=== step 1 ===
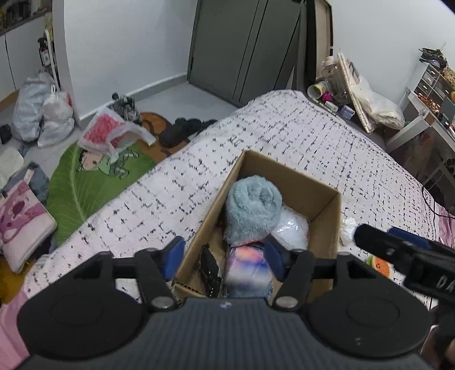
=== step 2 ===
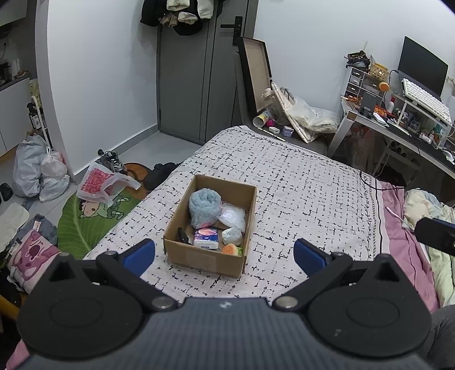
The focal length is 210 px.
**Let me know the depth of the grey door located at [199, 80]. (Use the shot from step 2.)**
140.9 cm

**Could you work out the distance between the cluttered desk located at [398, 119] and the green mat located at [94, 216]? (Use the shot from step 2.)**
170.7 cm

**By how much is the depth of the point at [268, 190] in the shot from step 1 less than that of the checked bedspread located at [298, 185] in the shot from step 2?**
37.8 cm

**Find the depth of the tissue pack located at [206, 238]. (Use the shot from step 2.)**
43.1 cm

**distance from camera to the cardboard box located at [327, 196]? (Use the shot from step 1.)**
28.2 cm

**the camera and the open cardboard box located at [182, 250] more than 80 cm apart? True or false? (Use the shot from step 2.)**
False

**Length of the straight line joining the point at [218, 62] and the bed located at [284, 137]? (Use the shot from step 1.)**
113.3 cm

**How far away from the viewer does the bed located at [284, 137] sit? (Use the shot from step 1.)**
47.6 cm

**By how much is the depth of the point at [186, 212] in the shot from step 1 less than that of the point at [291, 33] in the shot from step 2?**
63.7 cm

